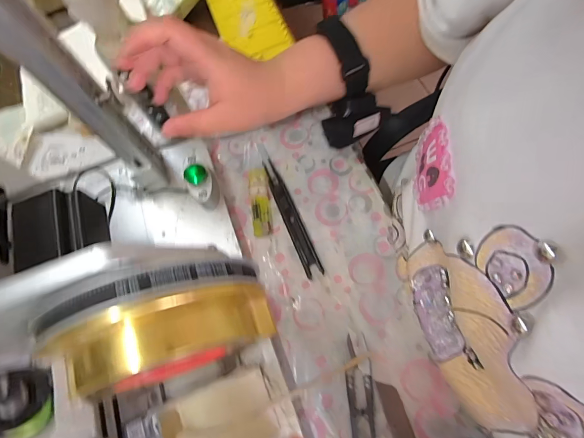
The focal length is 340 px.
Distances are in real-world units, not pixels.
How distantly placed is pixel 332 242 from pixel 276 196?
8.1 cm

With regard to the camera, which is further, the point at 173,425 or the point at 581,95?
the point at 173,425

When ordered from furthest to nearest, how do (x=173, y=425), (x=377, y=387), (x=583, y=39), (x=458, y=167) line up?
(x=377, y=387) → (x=173, y=425) → (x=458, y=167) → (x=583, y=39)

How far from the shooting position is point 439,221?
25.5 centimetres

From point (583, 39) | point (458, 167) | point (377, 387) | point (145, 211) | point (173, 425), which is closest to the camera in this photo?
point (583, 39)

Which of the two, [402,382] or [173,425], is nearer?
[173,425]

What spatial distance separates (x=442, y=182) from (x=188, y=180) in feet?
0.779

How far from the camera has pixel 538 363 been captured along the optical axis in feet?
0.601

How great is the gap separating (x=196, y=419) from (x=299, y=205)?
22.1 centimetres

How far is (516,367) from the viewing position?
0.637 feet

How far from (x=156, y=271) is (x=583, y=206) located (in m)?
0.207

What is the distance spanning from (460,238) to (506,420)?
122 millimetres

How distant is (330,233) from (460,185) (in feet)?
0.515

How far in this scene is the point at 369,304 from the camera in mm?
331

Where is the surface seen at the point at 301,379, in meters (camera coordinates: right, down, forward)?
(0.008, 0.143, 0.304)

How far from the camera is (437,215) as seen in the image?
257mm

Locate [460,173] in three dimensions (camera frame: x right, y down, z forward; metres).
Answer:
(0.110, -0.030, 0.223)

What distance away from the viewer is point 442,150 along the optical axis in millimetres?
233

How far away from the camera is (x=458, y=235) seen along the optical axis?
0.756ft

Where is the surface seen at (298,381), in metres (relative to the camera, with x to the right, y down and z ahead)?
(0.006, 0.144, 0.302)

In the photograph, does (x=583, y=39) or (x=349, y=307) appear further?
(x=349, y=307)

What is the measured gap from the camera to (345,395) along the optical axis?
0.300 metres

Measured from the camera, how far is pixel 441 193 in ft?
0.800
